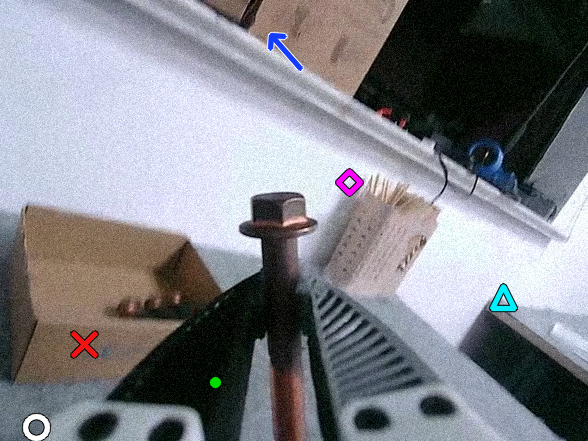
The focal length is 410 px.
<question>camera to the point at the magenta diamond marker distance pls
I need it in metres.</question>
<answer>The point at the magenta diamond marker is at a depth of 0.668 metres.</answer>
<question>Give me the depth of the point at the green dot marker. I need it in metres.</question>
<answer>Measured from the camera, the point at the green dot marker is 0.088 metres away.</answer>
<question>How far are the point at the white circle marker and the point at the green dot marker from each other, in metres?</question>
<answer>The distance of the point at the white circle marker from the point at the green dot marker is about 0.208 metres.</answer>
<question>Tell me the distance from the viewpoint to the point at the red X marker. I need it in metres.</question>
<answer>Measured from the camera, the point at the red X marker is 0.263 metres away.</answer>
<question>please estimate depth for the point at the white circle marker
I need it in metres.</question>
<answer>The z-distance from the camera to the point at the white circle marker is 0.230 metres.</answer>
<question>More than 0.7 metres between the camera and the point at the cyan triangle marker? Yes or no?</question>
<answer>Yes</answer>
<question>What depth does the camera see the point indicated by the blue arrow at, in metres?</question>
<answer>Relative to the camera, the point indicated by the blue arrow sits at a depth of 0.519 metres.</answer>
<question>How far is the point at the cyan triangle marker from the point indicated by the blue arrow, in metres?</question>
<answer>The vector from the point at the cyan triangle marker to the point indicated by the blue arrow has a length of 1.085 metres.</answer>
